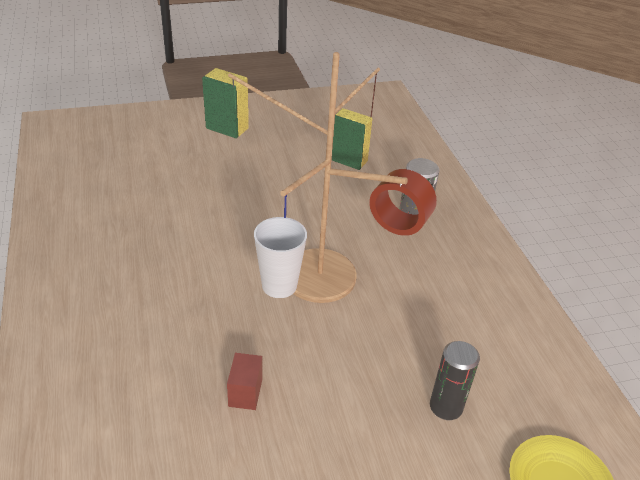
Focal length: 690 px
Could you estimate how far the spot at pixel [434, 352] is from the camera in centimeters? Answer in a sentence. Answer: In camera coordinates, the spot at pixel [434, 352] has a depth of 116.5 cm.
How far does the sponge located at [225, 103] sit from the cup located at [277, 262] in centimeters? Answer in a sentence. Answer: The estimated distance from the sponge located at [225, 103] to the cup located at [277, 262] is 31.8 cm.
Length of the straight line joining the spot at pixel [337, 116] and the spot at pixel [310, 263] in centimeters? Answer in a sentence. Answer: The actual distance between the spot at pixel [337, 116] and the spot at pixel [310, 263] is close to 27.8 cm.
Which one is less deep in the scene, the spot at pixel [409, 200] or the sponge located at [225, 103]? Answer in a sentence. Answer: Of the spot at pixel [409, 200] and the sponge located at [225, 103], the camera is closer to the sponge located at [225, 103].
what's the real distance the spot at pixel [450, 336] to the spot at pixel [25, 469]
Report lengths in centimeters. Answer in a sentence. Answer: Taking depth into account, the spot at pixel [450, 336] and the spot at pixel [25, 469] are 69.9 cm apart.
